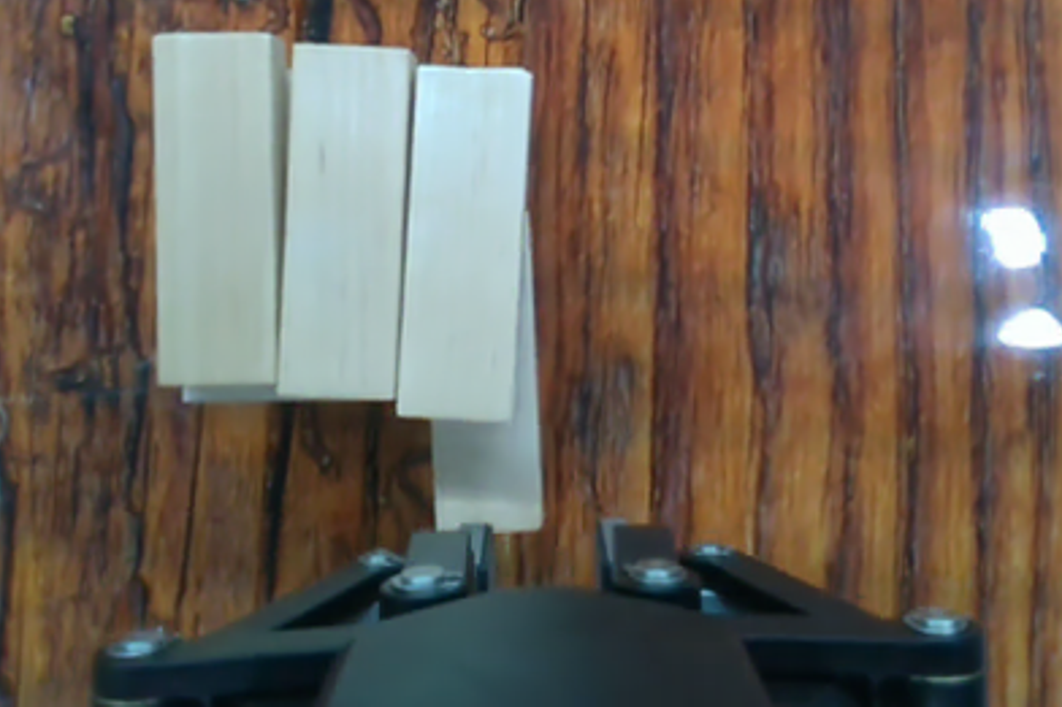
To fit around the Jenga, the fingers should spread 25 millimetres.
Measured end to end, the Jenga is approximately 74 millimetres.
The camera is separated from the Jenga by 258 millimetres.
